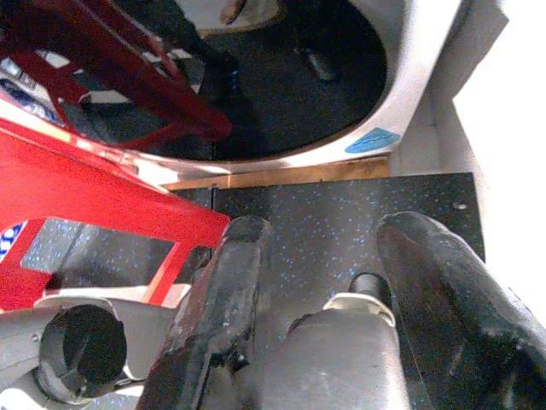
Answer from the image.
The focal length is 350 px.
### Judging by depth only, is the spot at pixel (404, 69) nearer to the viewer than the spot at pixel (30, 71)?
yep

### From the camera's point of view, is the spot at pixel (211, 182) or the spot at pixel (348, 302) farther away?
the spot at pixel (211, 182)

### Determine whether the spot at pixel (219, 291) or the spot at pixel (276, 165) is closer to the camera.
the spot at pixel (219, 291)

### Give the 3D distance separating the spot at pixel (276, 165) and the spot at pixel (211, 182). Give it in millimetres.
173 millimetres

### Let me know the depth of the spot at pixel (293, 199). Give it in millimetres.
671 millimetres

